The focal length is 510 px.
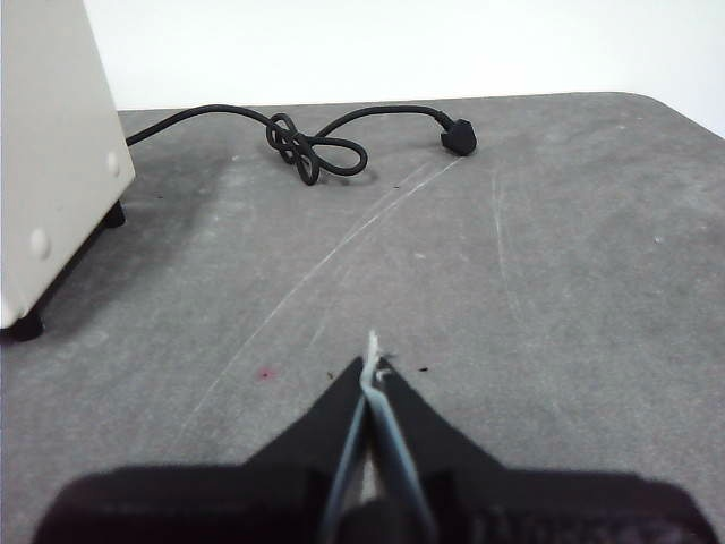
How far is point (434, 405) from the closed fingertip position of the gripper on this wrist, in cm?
14.5

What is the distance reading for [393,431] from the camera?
9.0 centimetres

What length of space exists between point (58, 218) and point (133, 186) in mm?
189

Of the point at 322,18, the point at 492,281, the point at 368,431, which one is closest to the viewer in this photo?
the point at 368,431

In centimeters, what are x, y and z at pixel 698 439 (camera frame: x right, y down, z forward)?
(15.8, 8.2, 24.7)

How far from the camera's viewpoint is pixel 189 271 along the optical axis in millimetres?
378

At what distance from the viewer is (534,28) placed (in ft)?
2.246

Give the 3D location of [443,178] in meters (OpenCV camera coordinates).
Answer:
(0.071, -0.091, 0.507)

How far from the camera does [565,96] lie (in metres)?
0.725

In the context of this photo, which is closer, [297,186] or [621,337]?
[621,337]

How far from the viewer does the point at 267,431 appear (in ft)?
0.843

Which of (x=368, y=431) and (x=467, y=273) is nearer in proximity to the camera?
(x=368, y=431)

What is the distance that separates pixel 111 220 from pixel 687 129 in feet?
2.048

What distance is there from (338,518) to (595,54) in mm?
773

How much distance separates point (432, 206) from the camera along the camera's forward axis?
0.457m

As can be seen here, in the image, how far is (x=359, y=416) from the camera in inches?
3.90

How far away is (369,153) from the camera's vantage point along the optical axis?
56.6 centimetres

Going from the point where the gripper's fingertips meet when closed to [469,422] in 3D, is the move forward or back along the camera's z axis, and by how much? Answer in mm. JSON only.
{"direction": "forward", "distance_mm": 125}

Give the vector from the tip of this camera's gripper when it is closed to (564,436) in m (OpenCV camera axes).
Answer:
(0.094, 0.055, 0.116)

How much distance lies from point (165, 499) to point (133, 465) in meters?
0.221

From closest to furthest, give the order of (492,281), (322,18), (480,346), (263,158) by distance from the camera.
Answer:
(480,346)
(492,281)
(263,158)
(322,18)

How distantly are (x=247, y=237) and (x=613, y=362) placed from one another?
0.922ft

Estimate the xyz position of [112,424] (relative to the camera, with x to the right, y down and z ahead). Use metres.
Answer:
(-0.132, 0.079, 0.262)

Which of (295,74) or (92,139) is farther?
(295,74)

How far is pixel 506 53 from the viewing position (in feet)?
2.303

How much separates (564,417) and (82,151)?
354 mm

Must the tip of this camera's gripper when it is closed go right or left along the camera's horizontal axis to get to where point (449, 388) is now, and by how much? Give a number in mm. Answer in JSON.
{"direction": "right", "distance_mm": 42}
